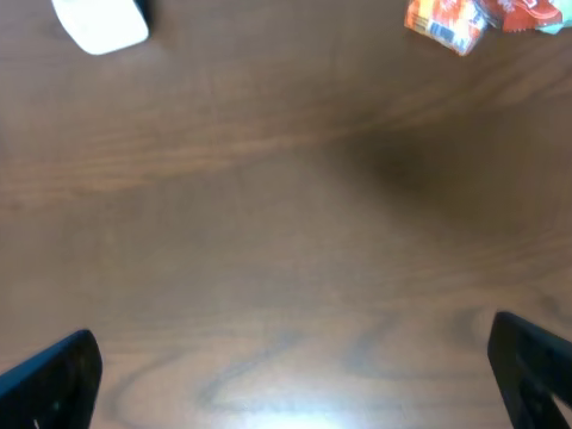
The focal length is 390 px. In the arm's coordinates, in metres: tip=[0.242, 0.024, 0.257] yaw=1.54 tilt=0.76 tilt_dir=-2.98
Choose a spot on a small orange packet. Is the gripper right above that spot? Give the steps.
Small orange packet: at (447, 19)
Going straight down, the gripper lands at: (339, 343)
Error right in the image ≈ 0.120 m
Error up in the image ≈ 0.302 m
Image right, in the arm's axes = (cos(yaw), sin(yaw)) = (cos(1.54), sin(1.54)) = (0.031, 1.000)
Image up, in the arm's axes = (-sin(yaw), cos(yaw)) = (-1.000, 0.031)
Move = error right × image right + error up × image up = 0.120 × (0.031, 1.000) + 0.302 × (-1.000, 0.031) = (-0.298, 0.129) m
New position = tip + move = (0.242, 0.024) + (-0.298, 0.129) = (-0.056, 0.153) m
Length of the move = √((-0.298)² + 0.129²) = 0.325 m
Lined up (within 0.02 m)? 0.325 ≥ 0.02, so no
